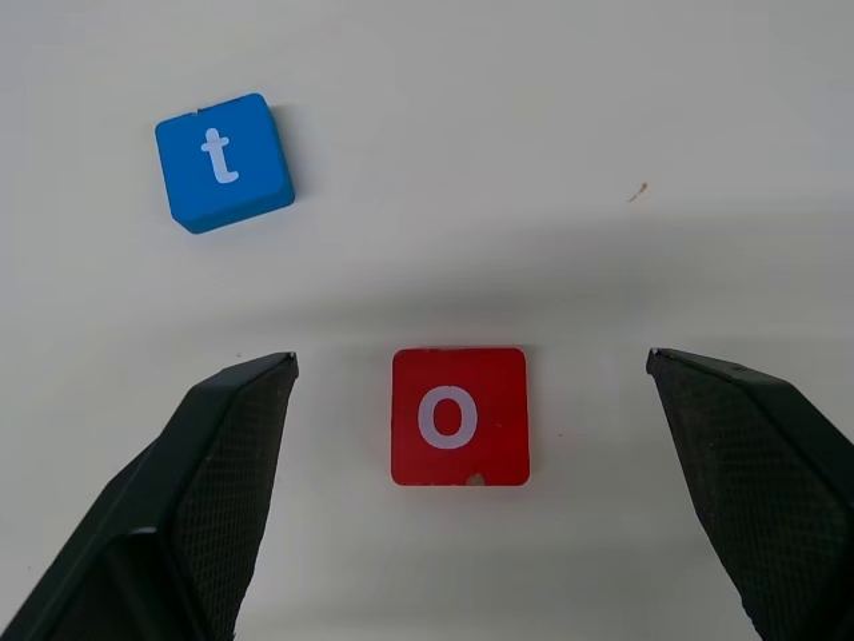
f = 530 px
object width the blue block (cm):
3.2
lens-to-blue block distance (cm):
13.9
